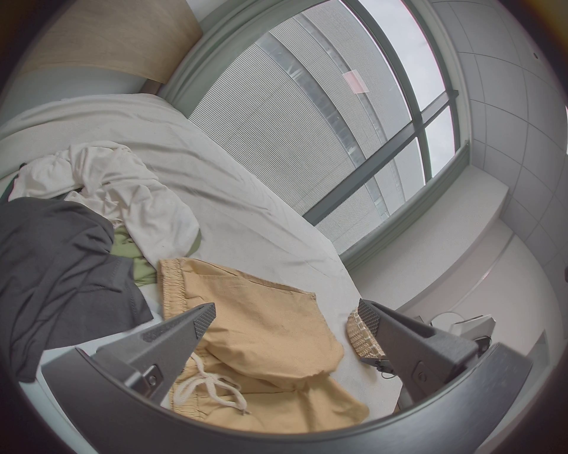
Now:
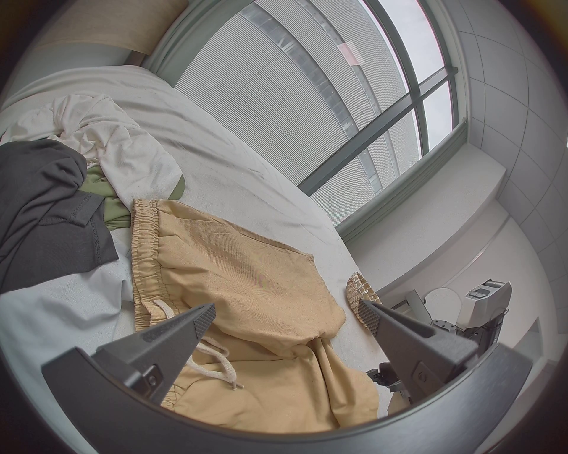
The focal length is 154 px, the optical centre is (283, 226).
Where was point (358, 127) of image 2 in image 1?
[365, 155]
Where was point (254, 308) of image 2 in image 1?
[263, 356]
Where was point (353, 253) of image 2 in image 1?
[357, 281]
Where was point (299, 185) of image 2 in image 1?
[305, 214]
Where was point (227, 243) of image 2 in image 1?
[240, 294]
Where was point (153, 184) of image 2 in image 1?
[175, 242]
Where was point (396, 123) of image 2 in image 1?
[401, 151]
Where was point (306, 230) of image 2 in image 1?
[311, 266]
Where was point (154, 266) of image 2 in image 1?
hidden
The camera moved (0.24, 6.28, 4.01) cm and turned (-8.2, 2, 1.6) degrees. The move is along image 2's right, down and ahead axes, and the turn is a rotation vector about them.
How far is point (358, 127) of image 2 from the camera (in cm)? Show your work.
In image 1: (365, 155)
Lens distortion: too large to triangulate
Depth ≈ 117.8 cm
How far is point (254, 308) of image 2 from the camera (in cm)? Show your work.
In image 1: (263, 356)
Lens distortion: too large to triangulate
Depth ≈ 14.8 cm
